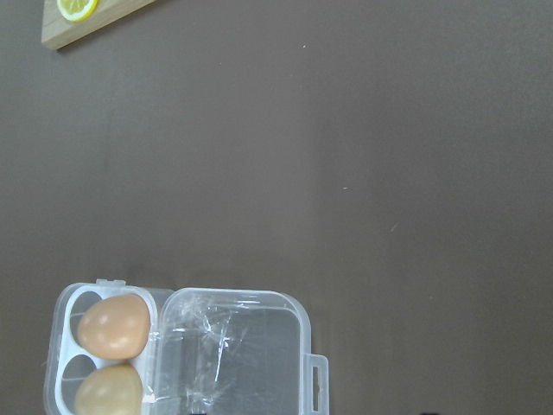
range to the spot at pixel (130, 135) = 36.2 centimeters
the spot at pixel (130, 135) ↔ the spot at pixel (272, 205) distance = 16.5 centimeters
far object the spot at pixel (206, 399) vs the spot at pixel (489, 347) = the spot at pixel (206, 399)
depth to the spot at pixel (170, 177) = 33.0 centimeters
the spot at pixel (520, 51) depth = 22.5 centimeters
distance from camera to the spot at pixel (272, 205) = 28.1 centimeters
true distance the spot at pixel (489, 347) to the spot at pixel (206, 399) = 17.7 centimeters
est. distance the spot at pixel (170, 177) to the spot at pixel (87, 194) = 10.1 centimeters
